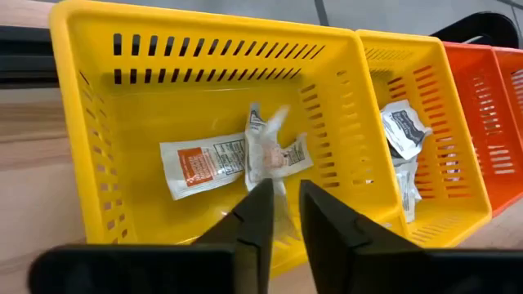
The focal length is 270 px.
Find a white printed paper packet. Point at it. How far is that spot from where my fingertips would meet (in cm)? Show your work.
Where the fingertips would meet: at (287, 195), depth ≈ 11.0 cm
White printed paper packet: at (202, 162), depth ≈ 15.1 cm
Forward = object depth - fingertip depth = 15.1 - 11.0 = 4.1 cm
Right of the fingertips ≈ -4.5 cm
Down from the fingertips ≈ -1.2 cm
Distance = sqrt(forward^2 + right^2 + down^2) = sqrt(4.1^2 + (-4.5)^2 + (-1.2)^2) = 6.2 cm
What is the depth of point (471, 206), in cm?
21.6
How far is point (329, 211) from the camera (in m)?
0.076
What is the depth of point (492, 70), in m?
0.279
